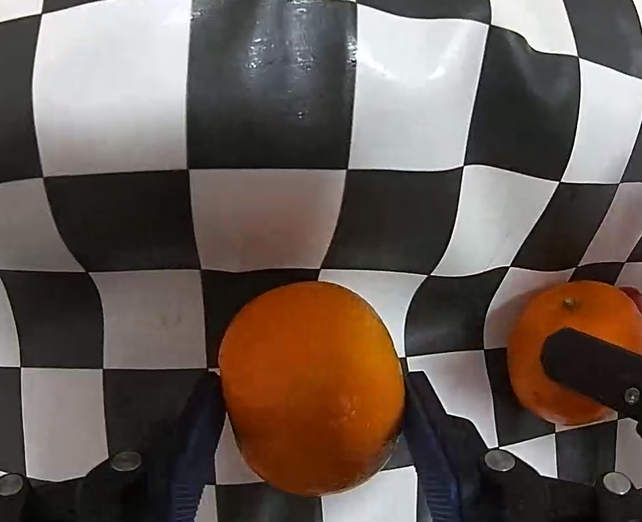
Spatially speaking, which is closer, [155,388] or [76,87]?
[76,87]

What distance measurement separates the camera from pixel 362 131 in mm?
107

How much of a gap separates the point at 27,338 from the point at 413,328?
0.146 meters

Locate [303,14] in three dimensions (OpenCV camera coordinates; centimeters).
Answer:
(-0.4, -6.0, 8.7)

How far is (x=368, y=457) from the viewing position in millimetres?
98

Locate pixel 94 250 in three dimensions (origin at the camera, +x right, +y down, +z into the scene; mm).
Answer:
(-73, -4, 119)

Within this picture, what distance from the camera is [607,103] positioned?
0.107 m

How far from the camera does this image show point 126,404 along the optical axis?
12.6cm

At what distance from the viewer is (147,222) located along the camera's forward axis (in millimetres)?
115

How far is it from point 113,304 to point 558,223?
16.4 centimetres

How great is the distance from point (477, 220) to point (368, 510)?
10.7 centimetres

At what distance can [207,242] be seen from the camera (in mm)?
124

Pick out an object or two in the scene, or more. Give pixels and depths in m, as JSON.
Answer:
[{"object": "glossy black-and-white checkered tablecloth", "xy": [272, 81], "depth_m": 0.095}, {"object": "round orange citrus fruit", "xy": [312, 345], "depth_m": 0.101}]

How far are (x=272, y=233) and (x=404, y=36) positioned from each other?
69mm

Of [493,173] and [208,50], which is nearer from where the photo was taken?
[208,50]

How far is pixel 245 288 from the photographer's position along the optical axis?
0.448 ft

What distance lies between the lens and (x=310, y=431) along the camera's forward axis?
0.095 meters
